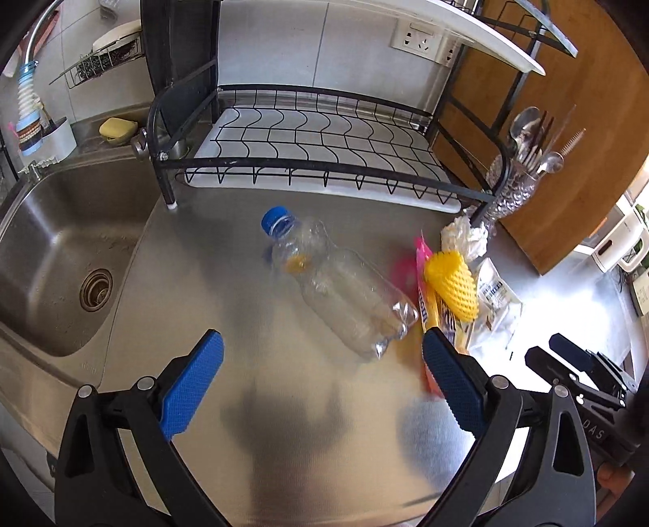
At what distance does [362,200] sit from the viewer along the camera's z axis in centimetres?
31.3

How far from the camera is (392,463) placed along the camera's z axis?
15.1 centimetres

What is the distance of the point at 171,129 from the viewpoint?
0.218 m

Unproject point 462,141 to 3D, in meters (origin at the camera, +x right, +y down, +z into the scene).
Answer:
(0.241, -0.210, 0.353)

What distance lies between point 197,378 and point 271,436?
0.384 feet

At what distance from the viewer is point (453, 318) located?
0.728 ft

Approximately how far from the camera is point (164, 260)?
22.2 centimetres

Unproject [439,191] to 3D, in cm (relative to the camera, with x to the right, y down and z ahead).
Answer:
(15.2, -9.3, 29.8)

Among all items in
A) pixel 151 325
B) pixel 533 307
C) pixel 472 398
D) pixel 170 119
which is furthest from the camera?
pixel 533 307

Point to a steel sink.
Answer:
[61, 260]

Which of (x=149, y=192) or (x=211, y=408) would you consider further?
(x=149, y=192)

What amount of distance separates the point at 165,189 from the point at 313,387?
0.257 m

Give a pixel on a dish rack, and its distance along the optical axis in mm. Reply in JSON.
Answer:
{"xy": [308, 138], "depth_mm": 317}

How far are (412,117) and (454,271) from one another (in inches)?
14.71

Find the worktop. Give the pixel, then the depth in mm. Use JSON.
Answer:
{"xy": [227, 300], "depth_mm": 213}

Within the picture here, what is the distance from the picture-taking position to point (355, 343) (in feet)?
0.583

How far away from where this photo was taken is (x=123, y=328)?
0.173 m

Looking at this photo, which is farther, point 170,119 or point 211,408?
point 170,119

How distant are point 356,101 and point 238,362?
438 millimetres

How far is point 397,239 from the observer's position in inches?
11.29
